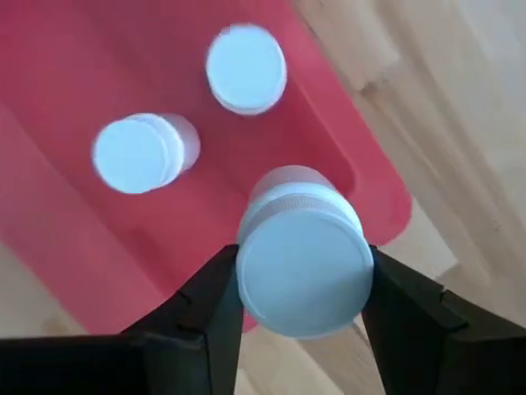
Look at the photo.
Input: For someone standing behind the camera and looking the same way, is the shallow red plastic tray located at (x=39, y=67) to their right or left?
1. left 2. right
Output: 1
Input: If you cut the picture in two and binned the half with the part of the shallow red plastic tray located at (x=39, y=67), which half, right or left, did you bin?
1. right 2. left
Output: 2
